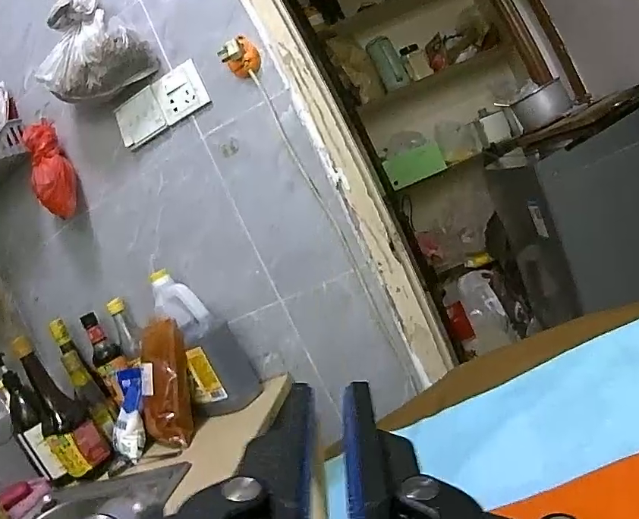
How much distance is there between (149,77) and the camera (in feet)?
2.347

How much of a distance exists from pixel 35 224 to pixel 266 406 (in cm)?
59.6

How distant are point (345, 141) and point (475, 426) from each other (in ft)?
1.623

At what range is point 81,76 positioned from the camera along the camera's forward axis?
647 millimetres

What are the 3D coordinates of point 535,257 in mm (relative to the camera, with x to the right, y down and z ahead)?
(632, -10, 1266)

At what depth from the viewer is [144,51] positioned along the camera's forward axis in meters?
0.685

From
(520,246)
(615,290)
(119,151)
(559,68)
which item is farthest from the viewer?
(559,68)

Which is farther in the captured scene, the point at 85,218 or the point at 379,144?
the point at 379,144

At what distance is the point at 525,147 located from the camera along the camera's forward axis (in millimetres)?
1343

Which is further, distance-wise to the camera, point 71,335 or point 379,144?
point 379,144

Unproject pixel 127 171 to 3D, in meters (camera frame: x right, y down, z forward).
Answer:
(-0.336, -0.157, 0.762)

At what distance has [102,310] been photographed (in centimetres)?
82.5

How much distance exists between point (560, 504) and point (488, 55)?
1.972 meters

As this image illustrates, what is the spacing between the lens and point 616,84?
1.237 m

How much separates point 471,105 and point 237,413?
5.636 ft

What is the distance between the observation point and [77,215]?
0.797 metres

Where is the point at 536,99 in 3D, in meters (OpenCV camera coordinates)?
(0.654, -0.488, 1.244)

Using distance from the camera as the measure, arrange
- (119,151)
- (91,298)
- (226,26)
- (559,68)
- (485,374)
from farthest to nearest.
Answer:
(559,68) → (91,298) → (119,151) → (226,26) → (485,374)

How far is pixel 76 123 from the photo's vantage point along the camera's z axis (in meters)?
0.762

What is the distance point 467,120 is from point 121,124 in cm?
158.8

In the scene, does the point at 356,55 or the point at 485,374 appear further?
the point at 356,55

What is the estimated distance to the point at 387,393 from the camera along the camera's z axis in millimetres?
764

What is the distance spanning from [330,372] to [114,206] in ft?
1.579
